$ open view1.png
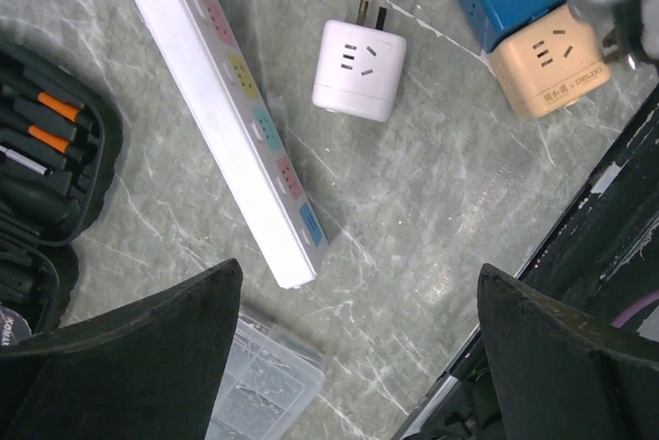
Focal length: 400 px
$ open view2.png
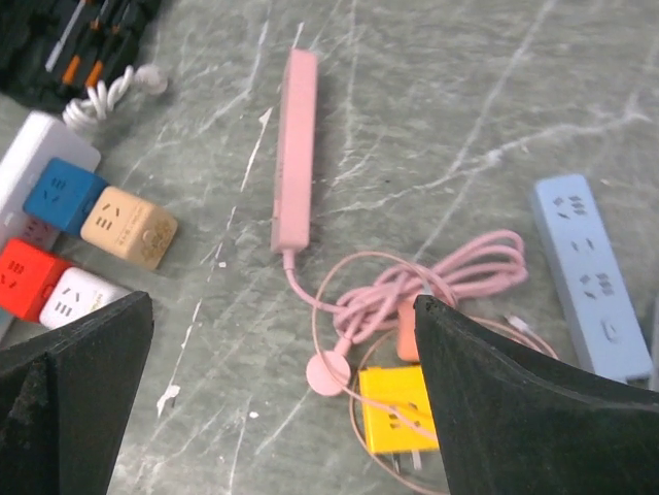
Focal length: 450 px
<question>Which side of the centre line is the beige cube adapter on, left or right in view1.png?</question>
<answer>right</answer>
